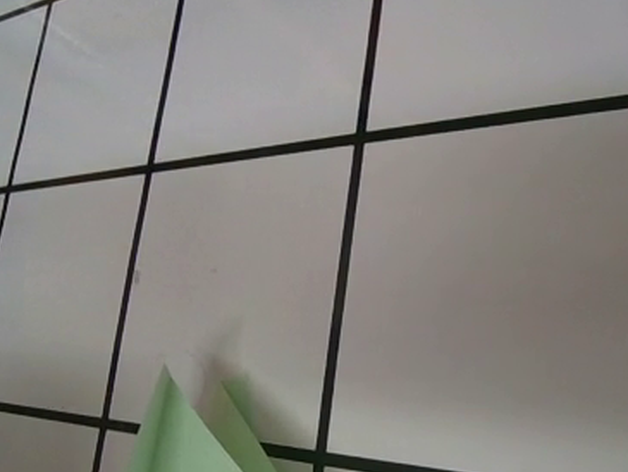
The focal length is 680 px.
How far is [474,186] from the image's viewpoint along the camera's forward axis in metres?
0.191

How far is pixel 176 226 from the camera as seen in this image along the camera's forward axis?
0.859 feet

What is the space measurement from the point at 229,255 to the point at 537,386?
11.9 centimetres

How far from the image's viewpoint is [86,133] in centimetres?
31.5

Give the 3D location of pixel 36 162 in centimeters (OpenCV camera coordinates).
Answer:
(-12.7, -3.3, 33.3)

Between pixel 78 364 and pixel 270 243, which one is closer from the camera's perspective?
pixel 270 243

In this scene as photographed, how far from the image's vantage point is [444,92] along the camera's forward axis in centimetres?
20.7

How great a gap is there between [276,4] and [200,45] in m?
0.038

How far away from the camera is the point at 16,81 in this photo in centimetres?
36.5

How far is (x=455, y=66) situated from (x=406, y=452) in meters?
0.114

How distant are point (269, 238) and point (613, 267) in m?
0.113

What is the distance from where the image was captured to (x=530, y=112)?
0.187 m

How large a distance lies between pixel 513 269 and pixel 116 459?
15.9 centimetres

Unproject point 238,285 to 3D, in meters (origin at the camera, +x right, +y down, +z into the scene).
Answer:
(-0.025, 0.017, 0.234)

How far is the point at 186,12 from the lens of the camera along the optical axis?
0.295 metres

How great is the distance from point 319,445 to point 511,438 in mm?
60

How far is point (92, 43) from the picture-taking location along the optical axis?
13.07 inches

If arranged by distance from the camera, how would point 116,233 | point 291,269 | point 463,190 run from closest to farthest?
point 463,190
point 291,269
point 116,233

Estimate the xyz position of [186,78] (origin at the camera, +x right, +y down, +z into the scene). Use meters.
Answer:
(-0.050, -0.062, 0.283)

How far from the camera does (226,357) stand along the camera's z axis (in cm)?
22.8

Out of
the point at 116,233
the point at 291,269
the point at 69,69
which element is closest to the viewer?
the point at 291,269

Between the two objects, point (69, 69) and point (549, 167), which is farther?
point (69, 69)

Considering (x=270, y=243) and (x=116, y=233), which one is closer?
(x=270, y=243)
